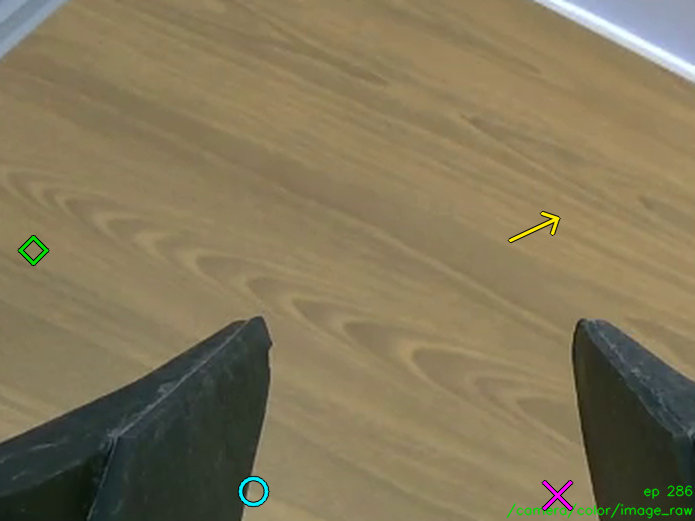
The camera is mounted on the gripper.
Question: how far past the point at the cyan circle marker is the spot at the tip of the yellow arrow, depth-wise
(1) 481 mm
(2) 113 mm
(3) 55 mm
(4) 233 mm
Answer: (2) 113 mm

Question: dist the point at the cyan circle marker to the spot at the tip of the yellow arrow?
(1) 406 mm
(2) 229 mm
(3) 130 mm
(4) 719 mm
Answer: (2) 229 mm

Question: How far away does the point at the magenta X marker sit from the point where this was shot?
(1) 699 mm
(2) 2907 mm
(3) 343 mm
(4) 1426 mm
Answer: (3) 343 mm

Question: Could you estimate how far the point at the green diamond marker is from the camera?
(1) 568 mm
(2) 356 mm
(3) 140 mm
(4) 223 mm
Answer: (2) 356 mm

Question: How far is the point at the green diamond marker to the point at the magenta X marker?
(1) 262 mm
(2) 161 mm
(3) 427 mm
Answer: (1) 262 mm

